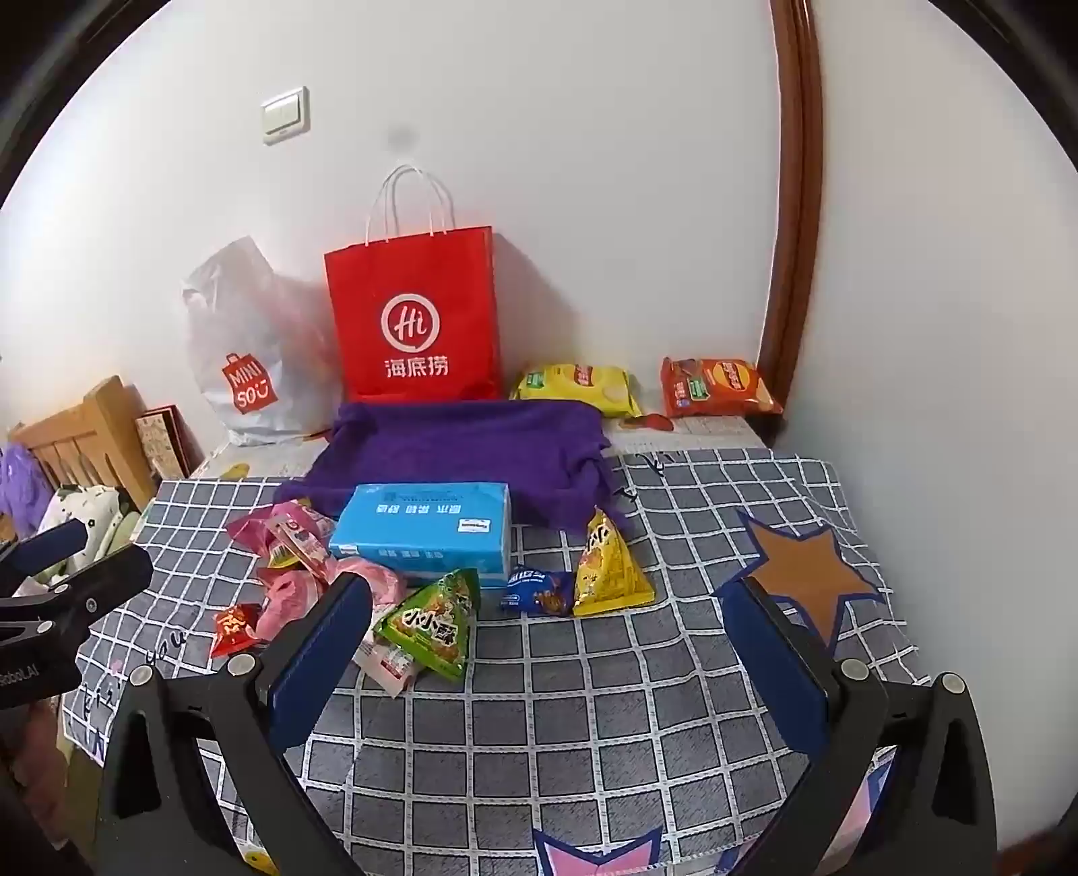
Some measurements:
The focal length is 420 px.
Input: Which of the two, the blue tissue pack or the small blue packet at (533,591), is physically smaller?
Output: small blue packet
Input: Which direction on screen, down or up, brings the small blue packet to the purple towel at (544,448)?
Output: up
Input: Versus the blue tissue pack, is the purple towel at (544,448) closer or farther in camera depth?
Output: farther
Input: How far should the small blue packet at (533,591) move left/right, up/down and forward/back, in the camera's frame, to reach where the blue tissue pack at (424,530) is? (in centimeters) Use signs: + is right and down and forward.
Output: (-9, -5, 0)
